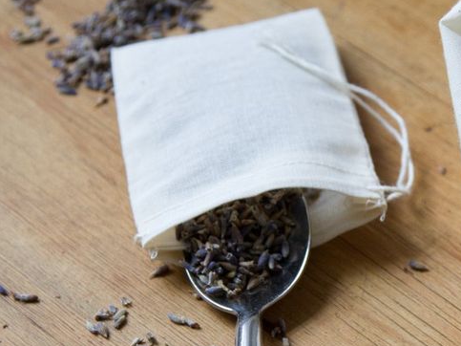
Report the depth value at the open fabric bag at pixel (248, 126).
Approx. 20.9 in.

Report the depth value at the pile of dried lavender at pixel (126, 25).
Approx. 23.1 in.

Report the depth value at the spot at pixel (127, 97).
Approx. 21.8 in.

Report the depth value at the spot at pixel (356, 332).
Approx. 20.2 in.

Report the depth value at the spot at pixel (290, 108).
Approx. 21.2 in.

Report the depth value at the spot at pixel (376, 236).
Approx. 21.0 in.

